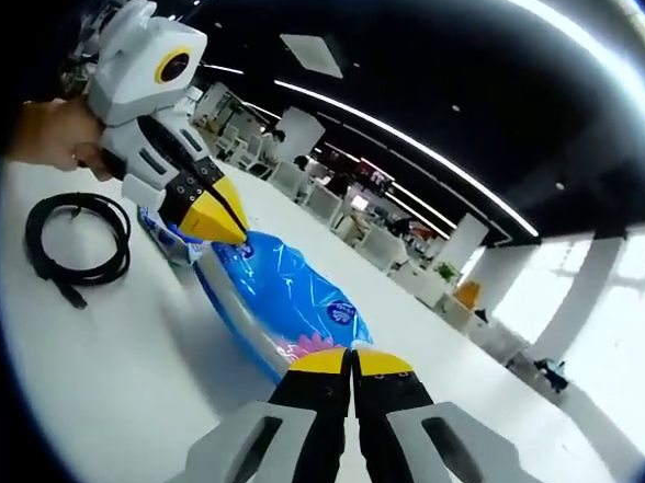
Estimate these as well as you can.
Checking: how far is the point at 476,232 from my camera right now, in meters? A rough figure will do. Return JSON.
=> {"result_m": 4.41}
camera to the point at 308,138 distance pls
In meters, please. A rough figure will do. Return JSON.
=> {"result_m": 4.73}
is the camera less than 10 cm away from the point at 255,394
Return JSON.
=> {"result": false}
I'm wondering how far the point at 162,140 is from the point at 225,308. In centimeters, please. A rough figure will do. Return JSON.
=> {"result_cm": 13}
